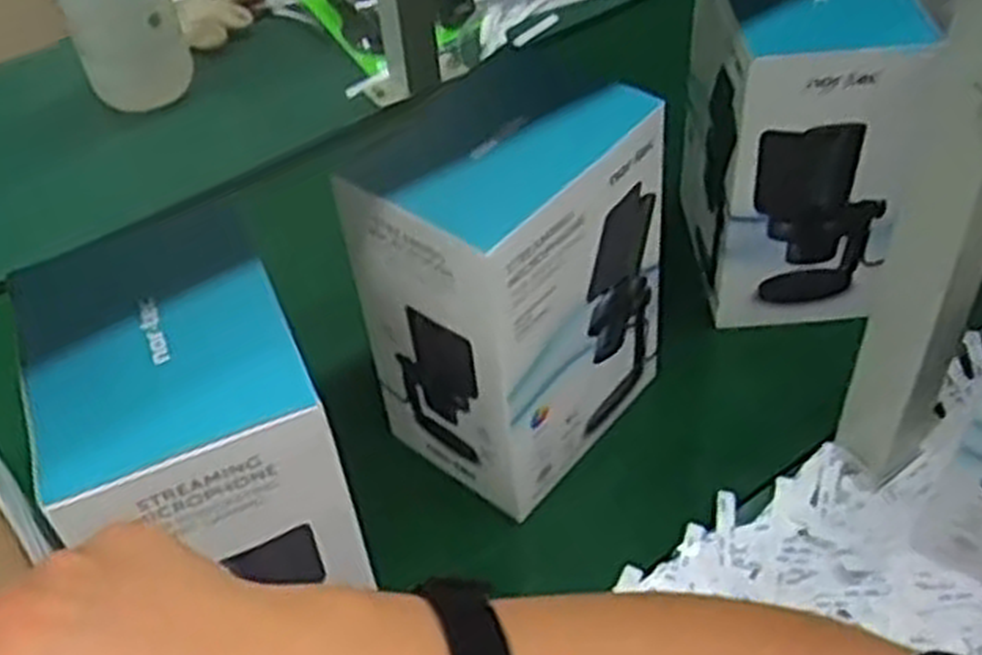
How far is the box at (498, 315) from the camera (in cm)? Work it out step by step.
Endpoints: (516, 54), (516, 520)
True size ≈ 28.6 cm
Size in pixels = 520 - 54 = 466 px
Focal length ≈ 1030 px
Depth = focal length × true size / size in pixels = 1030 × 28.6 / 466 = 63.2 cm
